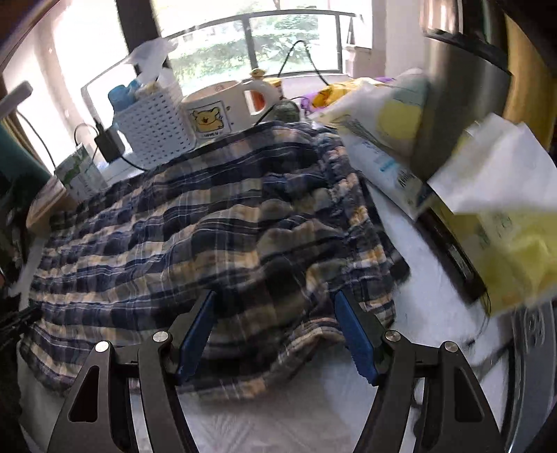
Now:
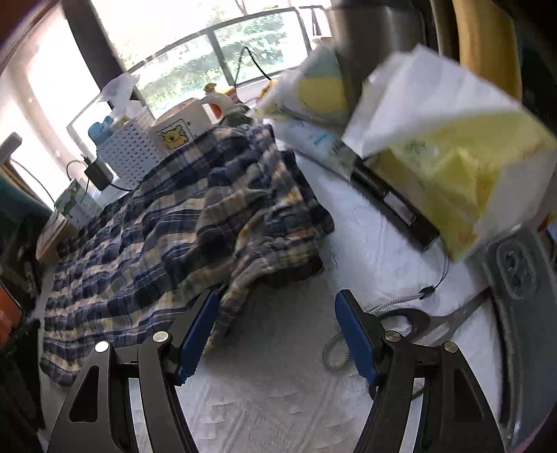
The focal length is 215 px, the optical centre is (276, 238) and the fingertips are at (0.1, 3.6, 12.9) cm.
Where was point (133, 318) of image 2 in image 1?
[145, 336]
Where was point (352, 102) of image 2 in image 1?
[425, 137]
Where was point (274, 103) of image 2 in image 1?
[346, 114]
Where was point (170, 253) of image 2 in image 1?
[219, 278]
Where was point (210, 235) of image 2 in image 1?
[276, 266]
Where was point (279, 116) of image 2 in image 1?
[342, 128]
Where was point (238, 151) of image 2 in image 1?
[302, 163]
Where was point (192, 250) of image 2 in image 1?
[254, 281]
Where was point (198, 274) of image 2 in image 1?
[260, 312]
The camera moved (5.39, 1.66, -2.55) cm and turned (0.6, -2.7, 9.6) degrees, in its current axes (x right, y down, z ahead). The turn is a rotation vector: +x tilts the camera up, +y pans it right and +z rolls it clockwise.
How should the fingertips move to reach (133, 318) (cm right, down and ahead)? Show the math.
Match in image 1: (145, 336)
Lens distortion: too large to triangulate
Estimated depth ≈ 15.5 cm
Right of the camera ≈ -13.1 cm
Down from the camera ≈ 7.3 cm
From the fingertips = (right, down, depth) − fingertips = (-13.1, 7.3, 15.5) − (0.1, 3.6, 12.9) = (-13.2, 3.7, 2.6) cm
Is that point where the fingertips would close? no
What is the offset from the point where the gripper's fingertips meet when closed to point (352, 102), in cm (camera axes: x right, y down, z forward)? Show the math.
Match in image 1: (425, 137)
Lens distortion: too large to triangulate
Estimated depth ≈ 16.4 cm
Right of the camera ≈ 7.2 cm
Down from the camera ≈ -12.8 cm
From the fingertips = (right, down, depth) − fingertips = (7.2, -12.8, 16.4) − (0.1, 3.6, 12.9) = (7.1, -16.4, 3.5) cm
Is that point where the fingertips would close? no
